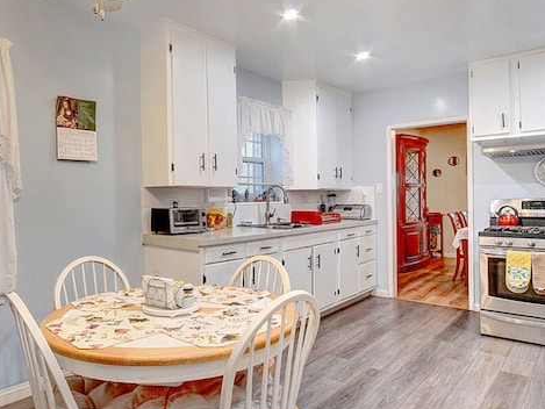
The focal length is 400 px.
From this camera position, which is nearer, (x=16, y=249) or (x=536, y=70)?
(x=16, y=249)

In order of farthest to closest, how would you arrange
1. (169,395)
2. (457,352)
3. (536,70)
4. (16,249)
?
(536,70) → (457,352) → (16,249) → (169,395)

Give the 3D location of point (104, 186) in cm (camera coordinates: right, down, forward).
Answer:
(-120, -13, 278)

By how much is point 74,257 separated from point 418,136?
19.2 feet

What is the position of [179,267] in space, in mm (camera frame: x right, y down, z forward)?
(-667, 452, 2832)

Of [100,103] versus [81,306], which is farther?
[100,103]

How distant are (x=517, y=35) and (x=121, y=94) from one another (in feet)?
10.5

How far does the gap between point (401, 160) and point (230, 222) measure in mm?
3190

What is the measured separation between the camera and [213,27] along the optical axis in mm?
3044

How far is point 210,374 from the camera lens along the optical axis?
1.29m

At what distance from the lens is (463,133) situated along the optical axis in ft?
23.8

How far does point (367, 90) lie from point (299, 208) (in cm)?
169

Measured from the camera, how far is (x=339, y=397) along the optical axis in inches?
96.9

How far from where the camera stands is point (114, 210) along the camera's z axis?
285 cm

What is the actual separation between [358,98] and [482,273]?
2.50 m

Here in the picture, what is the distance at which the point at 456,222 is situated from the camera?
5.82 metres

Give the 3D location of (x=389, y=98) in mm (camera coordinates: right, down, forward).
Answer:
(1357, -1246, 4893)

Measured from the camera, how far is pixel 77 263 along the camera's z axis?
207 cm

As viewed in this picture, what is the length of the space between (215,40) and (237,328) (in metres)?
2.55

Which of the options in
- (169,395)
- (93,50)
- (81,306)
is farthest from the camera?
(93,50)

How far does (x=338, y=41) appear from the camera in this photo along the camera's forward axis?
11.3 ft

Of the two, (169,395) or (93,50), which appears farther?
(93,50)

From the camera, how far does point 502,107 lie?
395cm
